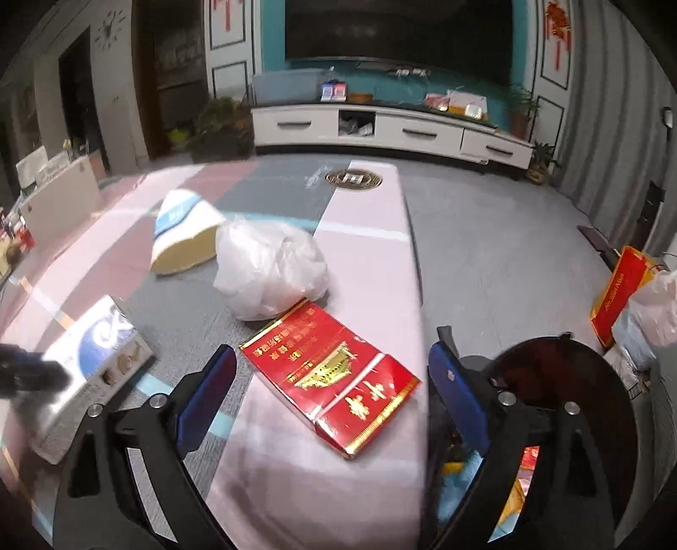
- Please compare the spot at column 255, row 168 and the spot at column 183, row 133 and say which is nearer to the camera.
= spot at column 255, row 168
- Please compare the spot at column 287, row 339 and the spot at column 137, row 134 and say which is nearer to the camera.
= spot at column 287, row 339
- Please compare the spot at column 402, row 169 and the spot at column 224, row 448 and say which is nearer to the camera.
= spot at column 224, row 448
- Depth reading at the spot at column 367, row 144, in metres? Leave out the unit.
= 1.59
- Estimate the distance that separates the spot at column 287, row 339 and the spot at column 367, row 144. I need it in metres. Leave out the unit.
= 1.72
